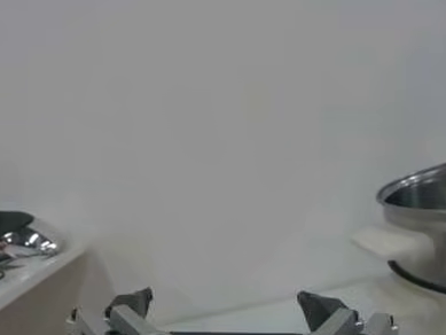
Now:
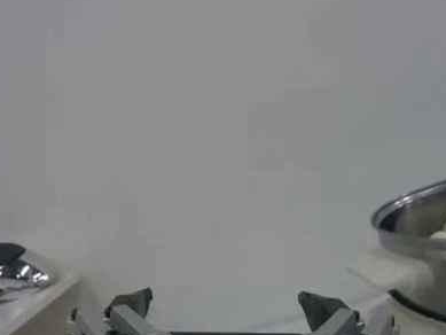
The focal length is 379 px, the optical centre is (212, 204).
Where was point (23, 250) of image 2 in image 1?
[32, 219]
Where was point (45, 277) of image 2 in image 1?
[53, 245]
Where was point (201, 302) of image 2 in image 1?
[204, 276]
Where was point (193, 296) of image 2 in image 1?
[197, 271]
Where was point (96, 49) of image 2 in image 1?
[109, 21]
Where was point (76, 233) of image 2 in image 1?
[84, 204]
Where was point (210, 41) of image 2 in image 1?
[223, 16]
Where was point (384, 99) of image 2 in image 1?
[396, 80]
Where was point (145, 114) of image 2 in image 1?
[155, 88]
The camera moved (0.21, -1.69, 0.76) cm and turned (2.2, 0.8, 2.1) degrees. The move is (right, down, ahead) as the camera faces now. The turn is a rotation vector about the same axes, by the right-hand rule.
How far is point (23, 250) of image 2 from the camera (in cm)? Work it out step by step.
In image 1: (32, 219)
Lens distortion: small
With the camera's turn undone = (32, 219) rotated by (-2.2, -0.8, -2.1) degrees = (26, 241)
Disparity in y = 241 - 250 = -9 px, too small to triangulate
Depth ≈ 66.5 cm
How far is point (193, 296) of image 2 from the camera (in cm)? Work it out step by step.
In image 1: (197, 271)
Lens distortion: small
With the camera's turn undone = (197, 271) rotated by (-2.2, -0.8, -2.1) degrees = (194, 287)
Disparity in y = 287 - 296 = -9 px, too small to triangulate
Depth ≈ 72.3 cm
